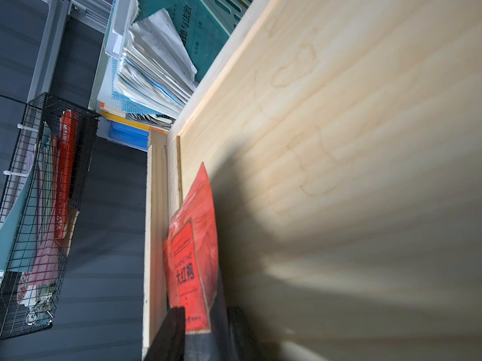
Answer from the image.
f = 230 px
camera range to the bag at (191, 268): 10.9 centimetres
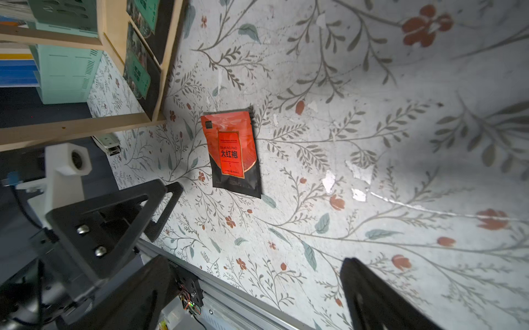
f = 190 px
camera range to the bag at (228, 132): 20.7 centimetres
